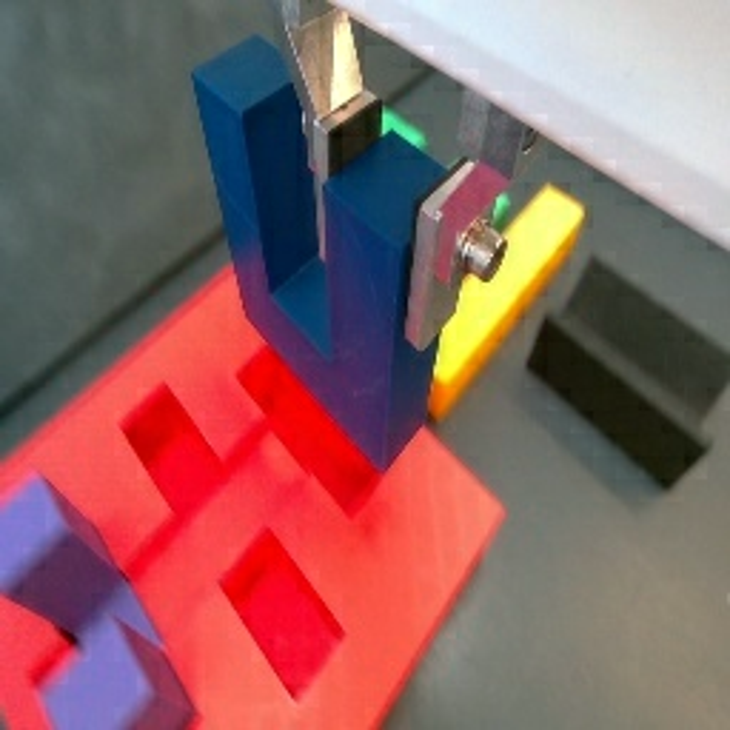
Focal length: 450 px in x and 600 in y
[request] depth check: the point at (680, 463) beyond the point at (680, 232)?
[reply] no
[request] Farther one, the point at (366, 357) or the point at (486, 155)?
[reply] point at (366, 357)
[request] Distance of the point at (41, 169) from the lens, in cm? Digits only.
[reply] 35
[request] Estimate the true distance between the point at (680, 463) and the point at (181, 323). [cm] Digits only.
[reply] 34
